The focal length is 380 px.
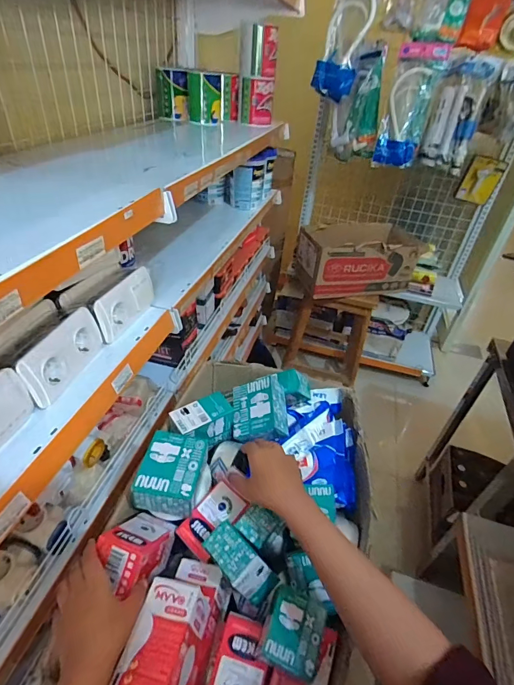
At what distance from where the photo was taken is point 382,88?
189.2cm

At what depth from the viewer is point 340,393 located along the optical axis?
76.8 cm

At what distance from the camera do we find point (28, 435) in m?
0.493

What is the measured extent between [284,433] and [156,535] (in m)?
0.252

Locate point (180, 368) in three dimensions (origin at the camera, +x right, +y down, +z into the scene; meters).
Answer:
(-0.187, 0.064, 0.922)

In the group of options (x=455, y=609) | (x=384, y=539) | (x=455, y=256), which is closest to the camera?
(x=455, y=609)

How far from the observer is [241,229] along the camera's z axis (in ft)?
3.728

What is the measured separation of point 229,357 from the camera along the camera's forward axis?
4.311 feet

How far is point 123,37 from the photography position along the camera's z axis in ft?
3.301

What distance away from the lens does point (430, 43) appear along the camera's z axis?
1646mm

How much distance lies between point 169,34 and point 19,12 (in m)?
0.668

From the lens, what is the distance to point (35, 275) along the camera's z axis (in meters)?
0.381

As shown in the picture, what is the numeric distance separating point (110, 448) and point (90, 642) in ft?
1.276

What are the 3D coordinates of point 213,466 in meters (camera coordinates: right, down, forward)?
(-0.073, 0.210, 0.636)

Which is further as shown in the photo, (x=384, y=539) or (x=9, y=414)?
(x=384, y=539)

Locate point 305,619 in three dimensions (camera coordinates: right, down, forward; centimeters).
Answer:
(5.8, 33.1, 45.0)

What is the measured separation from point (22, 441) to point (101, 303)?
0.746ft

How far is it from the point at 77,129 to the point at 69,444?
784 millimetres

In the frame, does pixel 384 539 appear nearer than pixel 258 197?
No

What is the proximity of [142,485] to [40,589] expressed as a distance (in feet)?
0.734

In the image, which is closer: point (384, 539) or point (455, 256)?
point (384, 539)

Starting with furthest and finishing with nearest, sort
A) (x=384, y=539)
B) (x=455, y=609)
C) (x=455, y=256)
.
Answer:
(x=455, y=256) → (x=384, y=539) → (x=455, y=609)

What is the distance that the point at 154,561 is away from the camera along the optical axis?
488 mm
